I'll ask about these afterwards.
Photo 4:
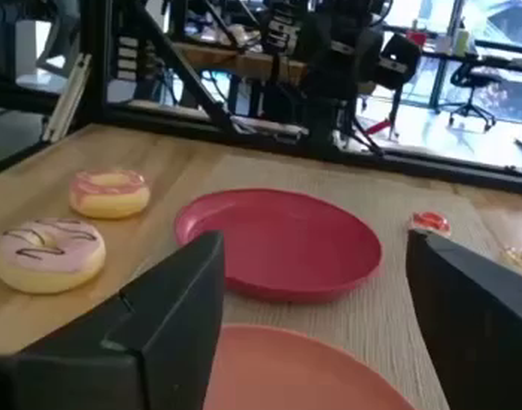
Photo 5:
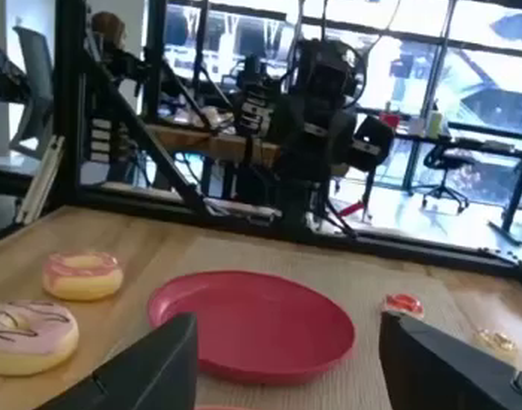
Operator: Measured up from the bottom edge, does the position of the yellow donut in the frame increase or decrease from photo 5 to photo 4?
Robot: Increase
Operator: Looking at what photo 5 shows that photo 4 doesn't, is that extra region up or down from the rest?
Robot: Up
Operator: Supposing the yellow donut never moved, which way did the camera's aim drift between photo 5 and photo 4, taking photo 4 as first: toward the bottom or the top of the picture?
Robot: The top
